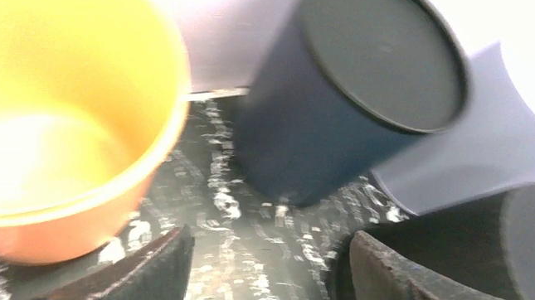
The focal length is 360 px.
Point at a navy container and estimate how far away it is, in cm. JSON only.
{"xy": [359, 85], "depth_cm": 35.9}
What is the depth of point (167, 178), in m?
0.507
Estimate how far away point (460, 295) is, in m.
0.080
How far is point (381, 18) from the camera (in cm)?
41.8
